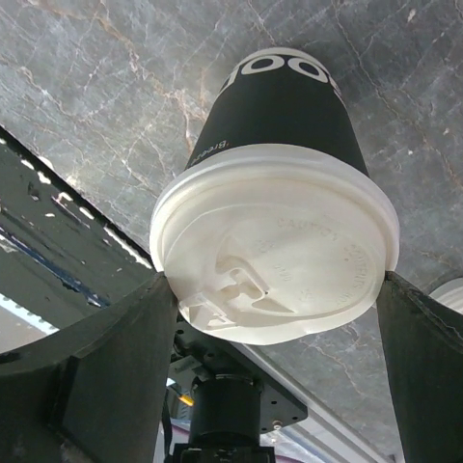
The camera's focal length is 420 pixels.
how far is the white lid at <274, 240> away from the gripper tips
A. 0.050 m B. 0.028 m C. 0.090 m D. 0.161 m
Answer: B.
